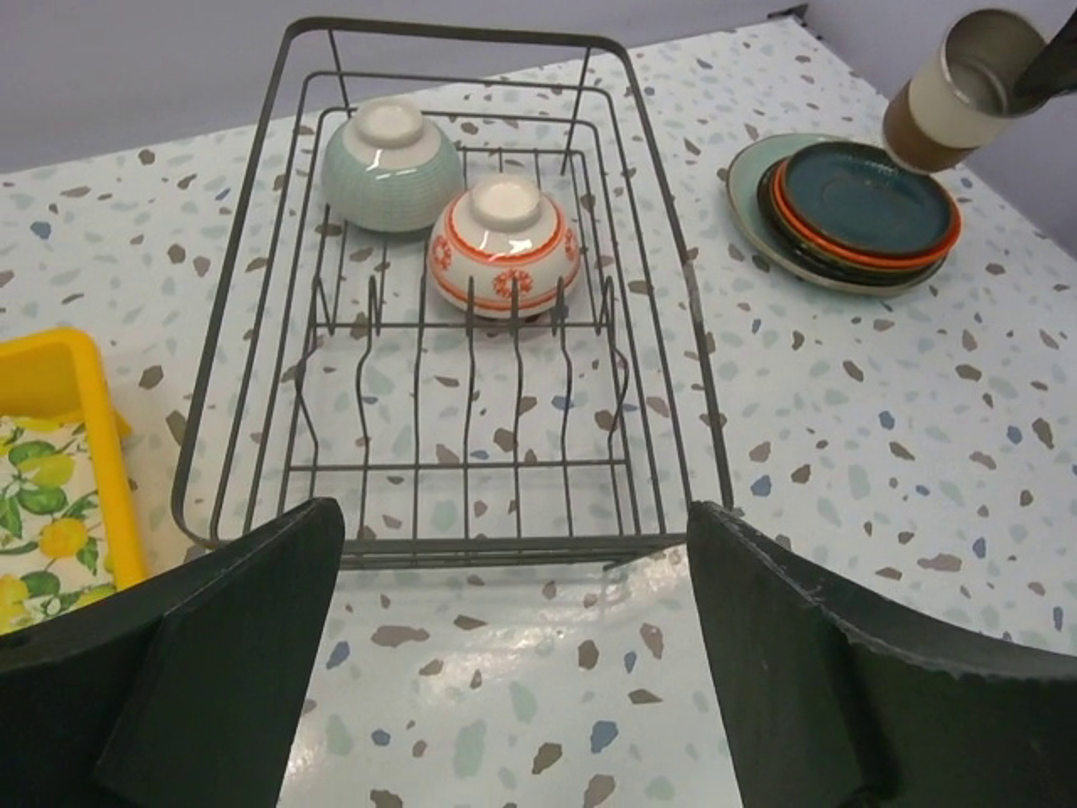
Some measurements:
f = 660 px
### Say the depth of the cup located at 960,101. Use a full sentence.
The camera sees the cup located at 960,101 at a depth of 0.404 m.

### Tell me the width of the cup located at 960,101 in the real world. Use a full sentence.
To fit around the cup located at 960,101, the fingers should spread 0.066 m.

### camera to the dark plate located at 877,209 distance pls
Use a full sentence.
In camera coordinates, the dark plate located at 877,209 has a depth of 0.539 m.

